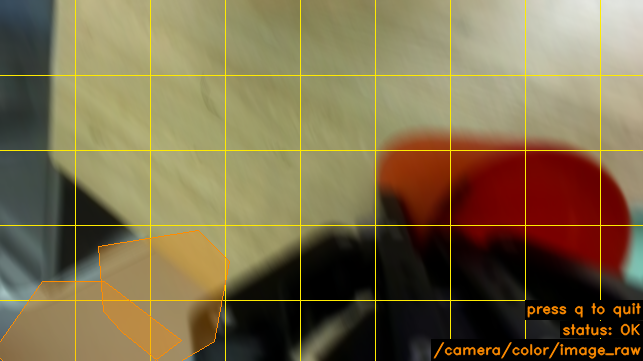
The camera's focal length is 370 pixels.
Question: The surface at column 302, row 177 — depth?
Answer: ~0.418 m

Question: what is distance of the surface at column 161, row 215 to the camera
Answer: ~0.550 m

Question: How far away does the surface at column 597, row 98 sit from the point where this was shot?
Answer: ~0.278 m

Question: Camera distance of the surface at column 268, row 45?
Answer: ~0.389 m

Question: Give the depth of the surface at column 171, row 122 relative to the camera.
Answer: ~0.485 m

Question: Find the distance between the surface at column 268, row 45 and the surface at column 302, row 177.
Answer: ~0.147 m

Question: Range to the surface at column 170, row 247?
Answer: ~0.563 m

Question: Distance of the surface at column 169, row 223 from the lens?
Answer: ~0.547 m

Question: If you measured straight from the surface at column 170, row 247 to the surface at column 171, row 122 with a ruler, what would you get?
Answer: ~0.198 m

